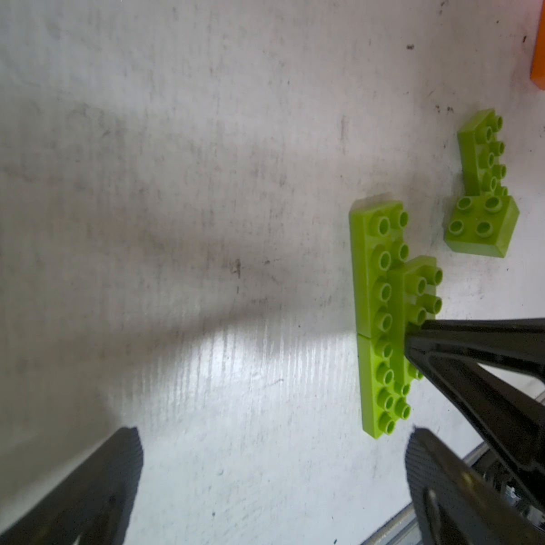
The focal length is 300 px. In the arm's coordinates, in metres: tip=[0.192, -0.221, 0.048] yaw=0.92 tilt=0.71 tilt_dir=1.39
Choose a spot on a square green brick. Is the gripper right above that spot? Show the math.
Square green brick: at (483, 218)
Spot straight below the gripper: (220, 392)
Error right in the picture ≈ 0.171 m
Error up in the picture ≈ 0.065 m
Picture right, in the arm's axes = (cos(yaw), sin(yaw)) = (cos(0.92), sin(0.92)) = (0.606, 0.796)
Picture up, in the arm's axes = (-sin(yaw), cos(yaw)) = (-0.796, 0.606)
Move = error right × picture right + error up × picture up = 0.171 × (0.606, 0.796) + 0.065 × (-0.796, 0.606) = (0.052, 0.176) m
Goal = tip + move = (0.192, -0.221) + (0.052, 0.176) = (0.244, -0.045) m
Length of the move = √(0.052² + 0.176²) = 0.184 m
Lined up (within 0.02 m)? 0.184 ≥ 0.02, so no
